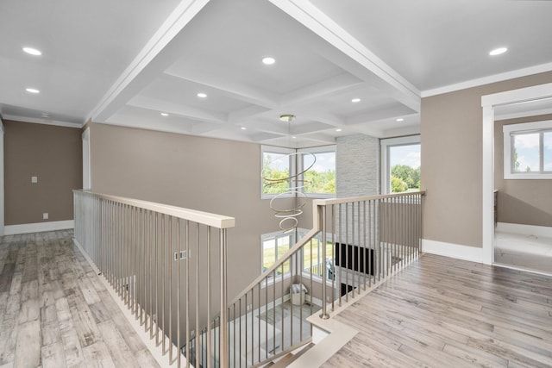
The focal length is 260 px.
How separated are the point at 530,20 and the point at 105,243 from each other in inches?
173

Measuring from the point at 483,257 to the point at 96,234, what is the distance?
4868mm

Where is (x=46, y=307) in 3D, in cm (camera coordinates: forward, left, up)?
(226, 199, -107)

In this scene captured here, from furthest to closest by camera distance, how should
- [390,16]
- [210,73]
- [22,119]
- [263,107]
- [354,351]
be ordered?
[22,119] → [263,107] → [210,73] → [390,16] → [354,351]

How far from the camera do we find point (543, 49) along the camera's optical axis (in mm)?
2615

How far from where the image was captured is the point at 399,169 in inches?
249

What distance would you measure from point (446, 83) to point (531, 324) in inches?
113

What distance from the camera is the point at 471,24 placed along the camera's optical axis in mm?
2178

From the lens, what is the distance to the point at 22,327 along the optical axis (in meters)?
1.94

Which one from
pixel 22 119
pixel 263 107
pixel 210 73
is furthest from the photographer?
pixel 22 119

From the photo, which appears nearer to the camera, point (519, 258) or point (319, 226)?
point (319, 226)

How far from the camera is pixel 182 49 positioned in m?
2.18

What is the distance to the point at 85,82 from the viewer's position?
3328mm

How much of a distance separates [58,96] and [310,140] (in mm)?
5865

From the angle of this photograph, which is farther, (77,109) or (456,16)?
(77,109)

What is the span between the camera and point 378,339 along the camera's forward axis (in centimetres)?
183

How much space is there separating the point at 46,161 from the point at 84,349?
542 cm

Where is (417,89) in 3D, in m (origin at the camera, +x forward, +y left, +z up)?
(3.69, -2.00, 1.35)

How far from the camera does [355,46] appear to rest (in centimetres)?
237

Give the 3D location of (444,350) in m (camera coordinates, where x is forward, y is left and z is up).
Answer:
(1.71, -1.11, -1.09)

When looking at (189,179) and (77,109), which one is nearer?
(77,109)

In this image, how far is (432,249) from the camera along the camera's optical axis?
3.77 meters

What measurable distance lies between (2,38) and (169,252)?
8.34 ft
